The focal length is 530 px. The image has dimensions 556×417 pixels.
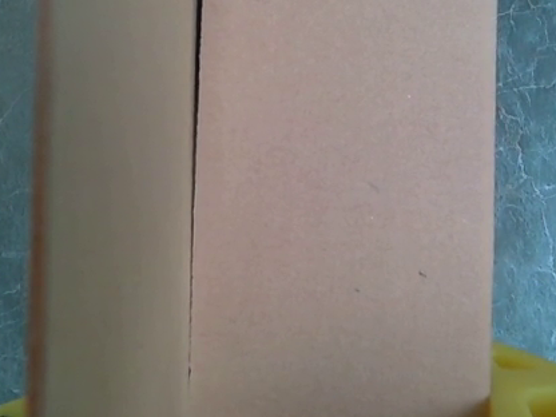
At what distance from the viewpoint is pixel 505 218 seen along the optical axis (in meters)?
0.166

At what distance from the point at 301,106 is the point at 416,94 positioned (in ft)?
0.049

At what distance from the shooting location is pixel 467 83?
0.065 metres

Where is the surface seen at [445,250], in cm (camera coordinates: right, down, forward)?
(2.1, 0.5, 6.6)

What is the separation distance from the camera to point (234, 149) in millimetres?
67

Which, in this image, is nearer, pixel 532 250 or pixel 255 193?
pixel 255 193

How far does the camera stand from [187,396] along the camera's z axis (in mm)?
68

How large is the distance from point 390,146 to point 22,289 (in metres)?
0.155

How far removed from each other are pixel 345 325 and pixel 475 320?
0.054 ft

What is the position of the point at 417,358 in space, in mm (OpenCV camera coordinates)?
(18, 19, 66)

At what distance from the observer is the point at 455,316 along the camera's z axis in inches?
2.60

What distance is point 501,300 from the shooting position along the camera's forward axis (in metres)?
0.167

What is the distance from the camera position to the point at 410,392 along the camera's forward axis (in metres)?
0.067

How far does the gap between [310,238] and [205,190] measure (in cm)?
1.5

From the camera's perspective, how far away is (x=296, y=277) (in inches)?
2.64

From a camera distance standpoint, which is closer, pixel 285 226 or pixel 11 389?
pixel 285 226

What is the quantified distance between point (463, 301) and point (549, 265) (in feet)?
0.389

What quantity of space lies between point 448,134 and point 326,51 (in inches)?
0.74

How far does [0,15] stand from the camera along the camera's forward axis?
0.179 metres

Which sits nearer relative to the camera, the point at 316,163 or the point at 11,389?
the point at 316,163

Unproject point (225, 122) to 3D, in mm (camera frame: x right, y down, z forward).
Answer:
(-7, -11, 67)
